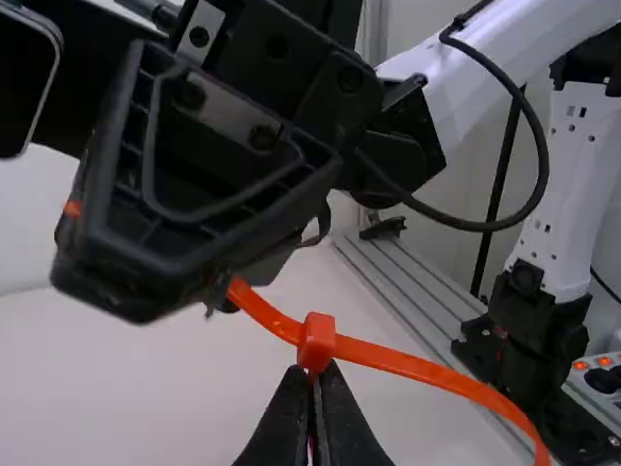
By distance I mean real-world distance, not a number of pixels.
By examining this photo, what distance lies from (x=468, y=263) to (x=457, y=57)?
946 millimetres

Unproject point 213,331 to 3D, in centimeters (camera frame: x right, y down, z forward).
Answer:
(-15.5, 15.7, 66.3)

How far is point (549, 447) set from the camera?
42.4 centimetres

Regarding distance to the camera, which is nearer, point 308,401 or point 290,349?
point 308,401

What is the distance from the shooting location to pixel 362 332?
651mm

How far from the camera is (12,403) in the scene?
536mm

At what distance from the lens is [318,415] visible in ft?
0.221

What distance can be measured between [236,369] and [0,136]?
507 mm

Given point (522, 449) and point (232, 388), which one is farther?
point (232, 388)

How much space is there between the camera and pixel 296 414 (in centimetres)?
6.7

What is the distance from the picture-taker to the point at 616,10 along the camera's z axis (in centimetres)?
28.2

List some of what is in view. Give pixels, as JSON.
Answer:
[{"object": "thin red plastic cable tie", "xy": [386, 359]}]

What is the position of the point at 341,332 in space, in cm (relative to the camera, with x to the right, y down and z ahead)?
(4.9, 15.5, 65.1)

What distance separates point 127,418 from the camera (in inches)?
20.13

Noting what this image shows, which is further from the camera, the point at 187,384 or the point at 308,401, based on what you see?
the point at 187,384

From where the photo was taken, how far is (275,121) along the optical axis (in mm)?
120

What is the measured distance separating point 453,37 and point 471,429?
1.425ft

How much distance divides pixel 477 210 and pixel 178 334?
793 millimetres
